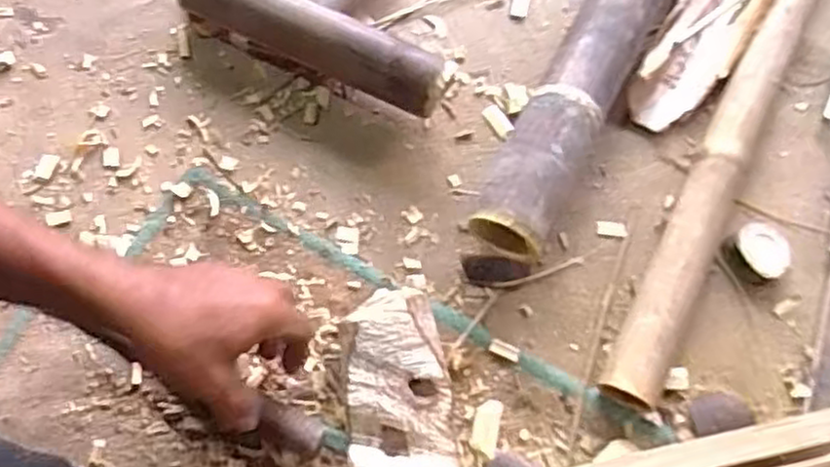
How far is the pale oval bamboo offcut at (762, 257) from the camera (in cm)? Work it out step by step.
Endpoints: (723, 250), (792, 250)
Actual size ≈ 5.9 cm
Size in pixels = 792 - 723 = 69 px
Focal length ≈ 720 px
Depth = focal length × actual size / size in pixels = 720 × 5.9 / 69 = 61.6 cm
